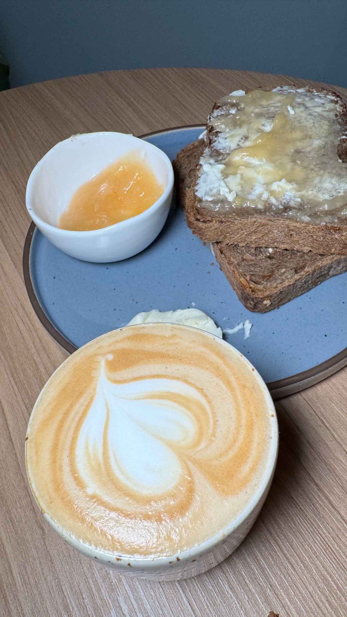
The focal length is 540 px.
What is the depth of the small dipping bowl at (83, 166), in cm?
32.5
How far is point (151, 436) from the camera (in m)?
0.181
